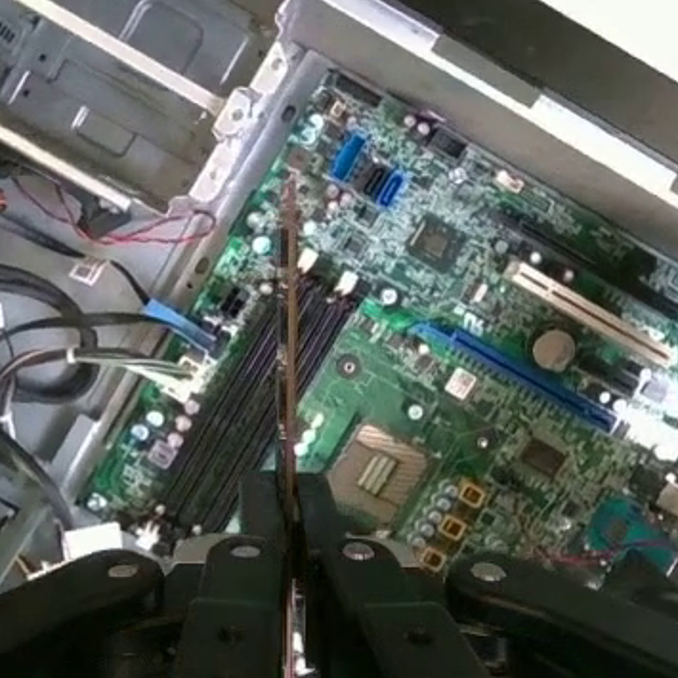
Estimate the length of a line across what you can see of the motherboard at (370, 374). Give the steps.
Real size ~ 23.8 cm
Edge pixels: (207, 281), (646, 532)
Size in the image = sqrt((646 - 207)**2 + (532 - 281)**2) = 506 px
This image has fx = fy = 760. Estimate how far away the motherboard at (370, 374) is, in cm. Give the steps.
Distance = focal length * real size / size in the image = 760 * 23.8 / 506 = 35.7 cm
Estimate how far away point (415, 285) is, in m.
0.36
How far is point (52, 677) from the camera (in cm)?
9.6
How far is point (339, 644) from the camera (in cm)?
10.3
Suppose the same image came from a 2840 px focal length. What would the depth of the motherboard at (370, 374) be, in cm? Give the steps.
Distance = focal length * real size / size in the image = 2840 * 23.8 / 506 = 133.6 cm
